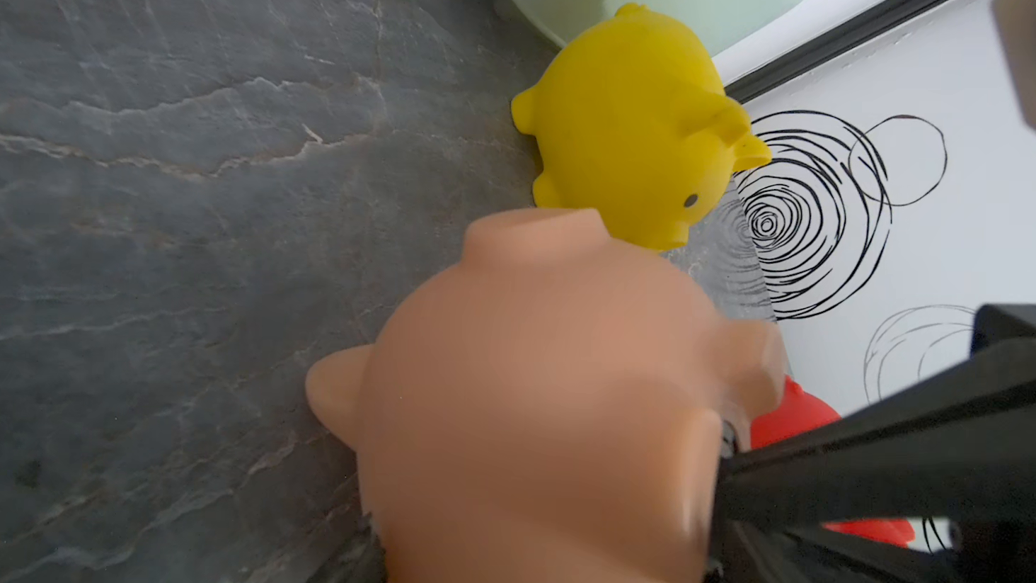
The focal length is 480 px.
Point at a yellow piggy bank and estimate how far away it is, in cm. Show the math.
Position in the image: (629, 113)
Endpoints: (555, 58), (706, 213)
Size in the image = √((706 - 555)² + (213 - 58)²) = 216 px
Physical size ≈ 10.7 cm
Distance = focal length · physical size / size in the image = 480 · 10.7 / 216 = 23.8 cm
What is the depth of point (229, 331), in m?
0.12
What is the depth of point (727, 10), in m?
0.31
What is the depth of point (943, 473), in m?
0.08
